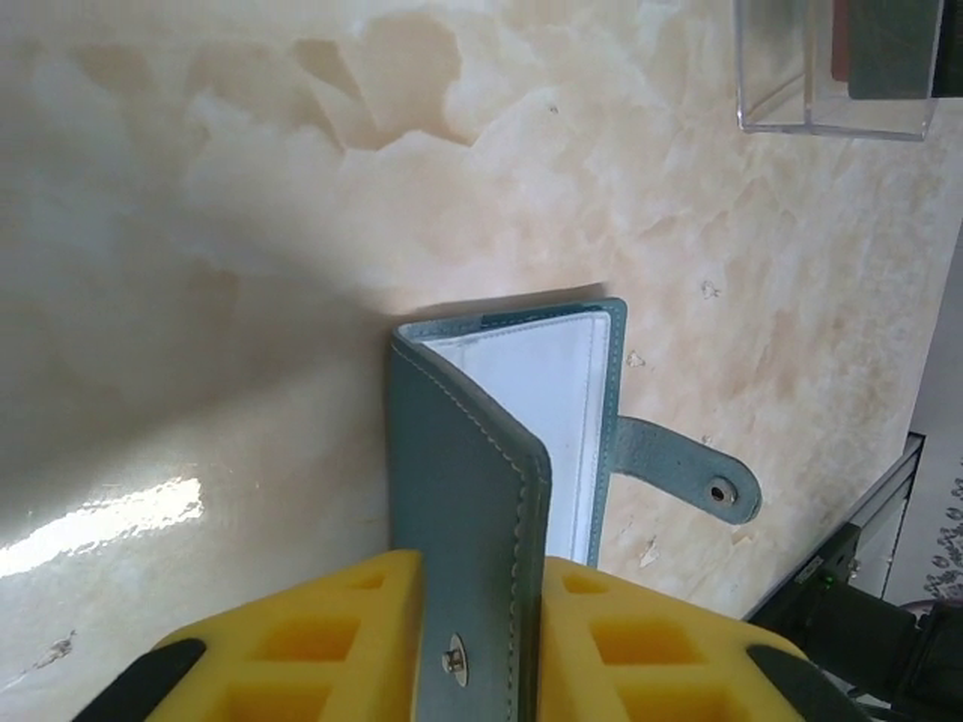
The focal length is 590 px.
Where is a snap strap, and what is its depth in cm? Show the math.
Location: (700, 474)
Edge pixels: (616, 439), (761, 503)
Span in pixels = √((761 - 616)² + (503 - 439)²) = 158 px
Actual span ≈ 4.8 cm
Distance = focal length × actual span / span in pixels = 590 × 4.8 / 158 = 17.9 cm
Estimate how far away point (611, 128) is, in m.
0.174
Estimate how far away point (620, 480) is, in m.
0.226
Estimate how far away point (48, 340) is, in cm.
9.5
